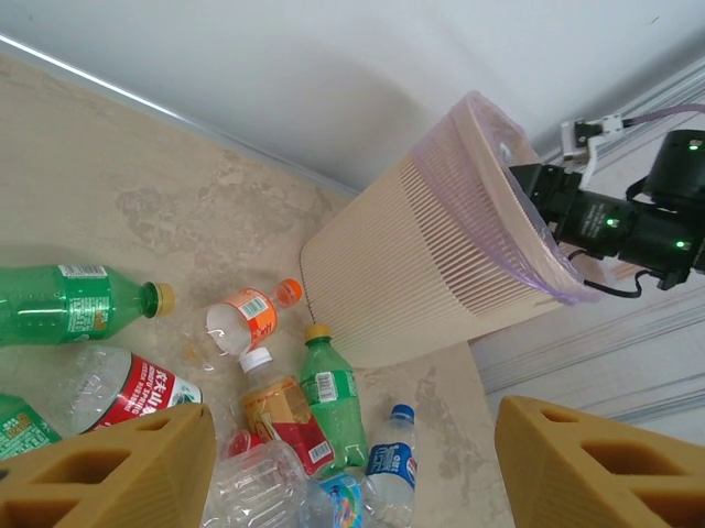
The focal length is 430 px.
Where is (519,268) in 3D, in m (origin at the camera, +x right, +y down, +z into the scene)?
(0.157, 0.007, 0.393)

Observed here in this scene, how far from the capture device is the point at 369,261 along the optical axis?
1.653 ft

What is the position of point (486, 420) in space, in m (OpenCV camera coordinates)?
(0.246, 0.284, 0.759)

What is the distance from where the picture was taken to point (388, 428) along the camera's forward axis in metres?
0.54

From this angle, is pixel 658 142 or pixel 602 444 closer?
pixel 602 444

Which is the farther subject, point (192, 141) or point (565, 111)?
point (565, 111)

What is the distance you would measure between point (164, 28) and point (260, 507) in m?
0.56

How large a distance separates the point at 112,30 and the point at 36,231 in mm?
313

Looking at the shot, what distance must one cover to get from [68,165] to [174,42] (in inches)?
9.71

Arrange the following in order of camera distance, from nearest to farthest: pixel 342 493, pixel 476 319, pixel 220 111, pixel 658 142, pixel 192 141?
pixel 342 493 → pixel 476 319 → pixel 192 141 → pixel 220 111 → pixel 658 142

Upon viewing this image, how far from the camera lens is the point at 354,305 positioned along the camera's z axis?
51.7cm

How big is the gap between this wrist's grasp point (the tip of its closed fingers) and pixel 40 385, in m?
0.33

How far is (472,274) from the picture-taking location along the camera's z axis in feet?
1.38

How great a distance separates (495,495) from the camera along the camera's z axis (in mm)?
672

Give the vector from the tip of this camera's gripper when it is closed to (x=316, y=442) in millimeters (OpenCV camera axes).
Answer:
(-30, 137, 309)

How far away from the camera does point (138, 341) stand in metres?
0.39

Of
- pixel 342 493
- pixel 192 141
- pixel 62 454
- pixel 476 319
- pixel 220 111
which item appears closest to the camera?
pixel 62 454

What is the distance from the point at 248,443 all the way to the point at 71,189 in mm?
296

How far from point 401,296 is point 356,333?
0.286 feet

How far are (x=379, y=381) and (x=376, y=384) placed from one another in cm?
1.0

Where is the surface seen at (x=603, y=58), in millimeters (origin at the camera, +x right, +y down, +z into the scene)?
(445, -353, 740)

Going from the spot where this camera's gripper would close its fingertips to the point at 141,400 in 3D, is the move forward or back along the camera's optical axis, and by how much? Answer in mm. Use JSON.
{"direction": "forward", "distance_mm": 205}

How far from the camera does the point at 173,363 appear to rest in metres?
0.40

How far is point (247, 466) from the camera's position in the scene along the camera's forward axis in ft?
1.15

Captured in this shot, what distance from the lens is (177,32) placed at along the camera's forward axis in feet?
1.82

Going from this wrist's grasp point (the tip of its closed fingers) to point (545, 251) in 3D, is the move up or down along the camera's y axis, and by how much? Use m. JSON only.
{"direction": "up", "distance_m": 0.043}

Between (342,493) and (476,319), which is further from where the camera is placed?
(476,319)
